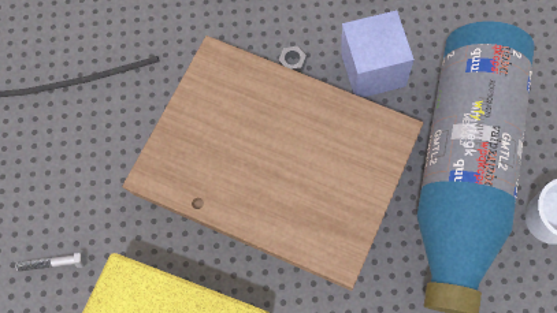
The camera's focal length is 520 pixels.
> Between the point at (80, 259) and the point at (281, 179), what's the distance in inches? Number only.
5.1
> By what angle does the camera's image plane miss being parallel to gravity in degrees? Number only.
70
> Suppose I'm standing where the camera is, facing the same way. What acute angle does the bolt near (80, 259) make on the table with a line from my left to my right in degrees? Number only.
6
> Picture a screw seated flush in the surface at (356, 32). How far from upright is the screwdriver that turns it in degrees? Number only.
0
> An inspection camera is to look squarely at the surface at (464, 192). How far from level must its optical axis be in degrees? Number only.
74
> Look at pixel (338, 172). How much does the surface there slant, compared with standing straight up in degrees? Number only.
90
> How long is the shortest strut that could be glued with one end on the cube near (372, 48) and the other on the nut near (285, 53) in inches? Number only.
1.0
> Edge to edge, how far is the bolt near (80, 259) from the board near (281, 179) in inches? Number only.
1.8
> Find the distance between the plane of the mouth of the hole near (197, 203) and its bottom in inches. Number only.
0.2
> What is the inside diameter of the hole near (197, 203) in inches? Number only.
0.3
